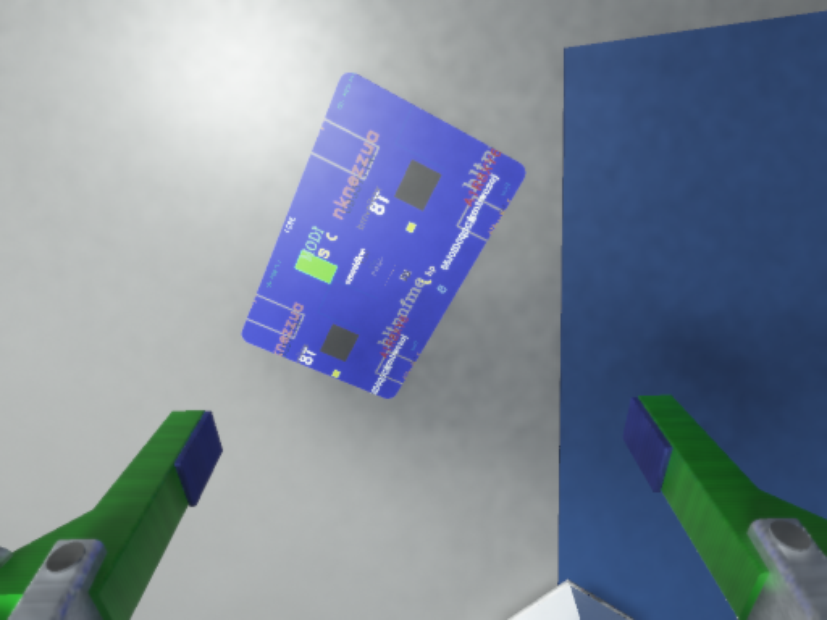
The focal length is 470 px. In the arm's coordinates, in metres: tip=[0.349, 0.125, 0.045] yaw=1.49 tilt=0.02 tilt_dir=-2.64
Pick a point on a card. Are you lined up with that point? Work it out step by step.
Card: pixel (377, 238)
Where the gripper would land: (419, 317)
Offset right in the picture: about -0.012 m
Offset up in the picture: about 0.026 m
Picture right, in the arm's axes = (cos(yaw), sin(yaw)) = (cos(1.49), sin(1.49)) = (0.081, 0.997)
Picture up, in the arm's axes = (-sin(yaw), cos(yaw)) = (-0.997, 0.081)
Move = offset right * picture right + offset up * picture up = -0.012 * (0.081, 0.997) + 0.026 * (-0.997, 0.081) = (-0.027, -0.010) m
Goal = tip + move = (0.349, 0.125) + (-0.027, -0.010) = (0.322, 0.115) m
Distance to move = sqrt((-0.027)^2 + (-0.010)^2) = 0.029 m
Lined up (within 0.02 m)? 0.029 >= 0.02, so no
